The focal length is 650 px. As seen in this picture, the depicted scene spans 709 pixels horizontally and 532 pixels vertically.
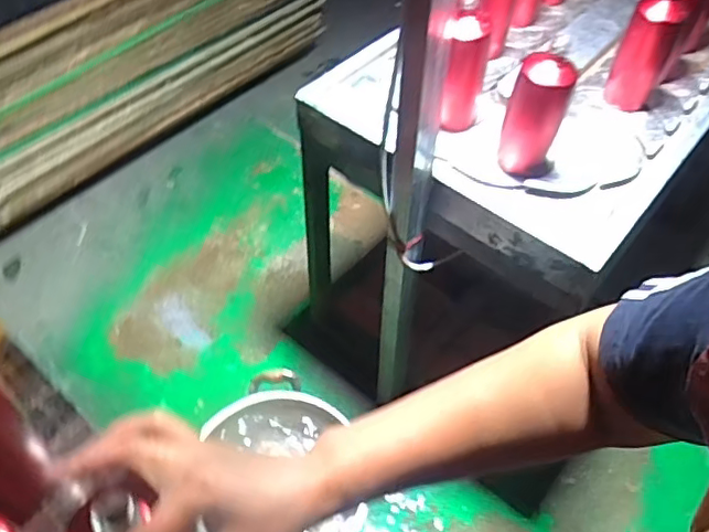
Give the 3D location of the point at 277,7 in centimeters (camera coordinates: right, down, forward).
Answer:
(-25.5, -85.8, 216.4)

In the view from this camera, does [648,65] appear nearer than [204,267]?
Yes

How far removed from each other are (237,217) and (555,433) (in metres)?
1.484

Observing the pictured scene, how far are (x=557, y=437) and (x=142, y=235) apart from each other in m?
1.589

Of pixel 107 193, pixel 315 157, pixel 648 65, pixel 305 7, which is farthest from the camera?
pixel 305 7

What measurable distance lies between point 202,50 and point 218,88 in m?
0.148

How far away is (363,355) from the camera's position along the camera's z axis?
1.642m

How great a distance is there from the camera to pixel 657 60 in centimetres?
103.3

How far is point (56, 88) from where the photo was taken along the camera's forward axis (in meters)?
1.596

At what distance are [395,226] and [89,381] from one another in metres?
0.984

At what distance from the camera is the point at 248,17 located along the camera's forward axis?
6.916 ft

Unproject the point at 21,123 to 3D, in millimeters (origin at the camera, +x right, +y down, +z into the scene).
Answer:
(-796, -342, 1587)

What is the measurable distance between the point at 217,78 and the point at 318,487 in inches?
74.92

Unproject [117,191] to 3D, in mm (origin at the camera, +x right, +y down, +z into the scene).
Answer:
(-689, -217, 1920)

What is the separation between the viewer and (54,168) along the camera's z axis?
67.37 inches

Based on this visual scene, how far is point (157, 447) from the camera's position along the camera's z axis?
0.410 m

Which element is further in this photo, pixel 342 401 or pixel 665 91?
pixel 342 401

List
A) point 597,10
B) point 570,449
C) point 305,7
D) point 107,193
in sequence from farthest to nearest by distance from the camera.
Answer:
point 305,7 > point 107,193 > point 597,10 > point 570,449

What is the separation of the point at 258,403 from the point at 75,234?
33.93 inches

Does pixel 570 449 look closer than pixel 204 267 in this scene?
Yes

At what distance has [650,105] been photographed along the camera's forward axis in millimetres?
1125

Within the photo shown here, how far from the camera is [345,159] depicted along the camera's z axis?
43.80 inches

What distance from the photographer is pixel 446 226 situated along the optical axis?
1.010 metres
